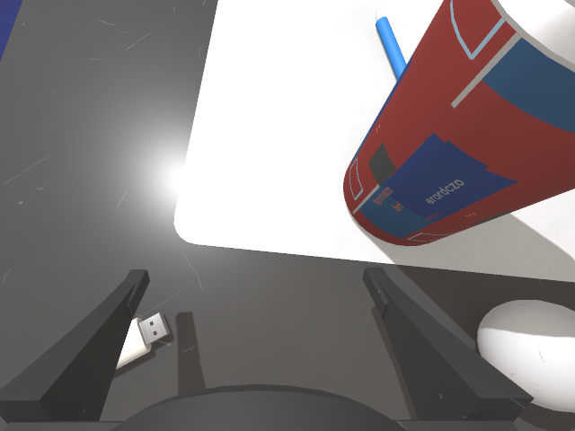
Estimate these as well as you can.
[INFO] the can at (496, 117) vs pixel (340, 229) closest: The can at (496, 117).
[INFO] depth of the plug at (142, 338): 13.4 centimetres.
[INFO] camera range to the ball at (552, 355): 11.8 centimetres.
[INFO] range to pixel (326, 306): 15.4 centimetres.
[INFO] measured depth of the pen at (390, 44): 20.3 centimetres.
